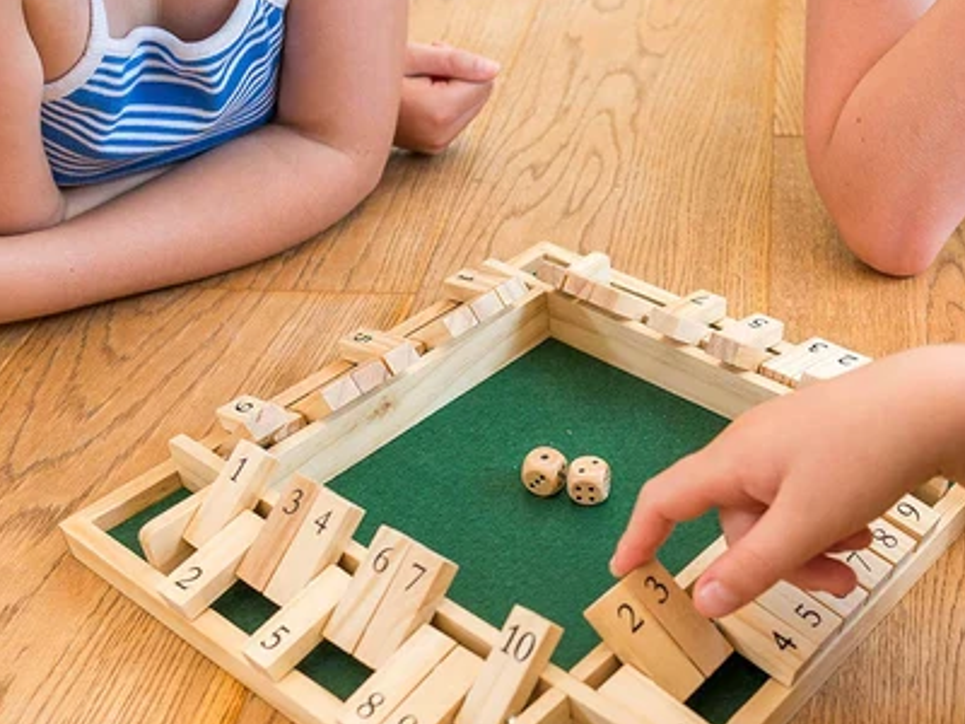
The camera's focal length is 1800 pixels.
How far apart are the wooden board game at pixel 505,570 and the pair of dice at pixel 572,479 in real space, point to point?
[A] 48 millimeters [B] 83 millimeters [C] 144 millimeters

[A]

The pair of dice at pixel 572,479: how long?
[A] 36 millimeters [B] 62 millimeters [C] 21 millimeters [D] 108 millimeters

[A]

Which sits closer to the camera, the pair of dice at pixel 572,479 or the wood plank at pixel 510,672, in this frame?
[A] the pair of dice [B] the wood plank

[B]

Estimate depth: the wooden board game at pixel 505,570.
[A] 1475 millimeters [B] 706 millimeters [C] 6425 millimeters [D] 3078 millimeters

[B]

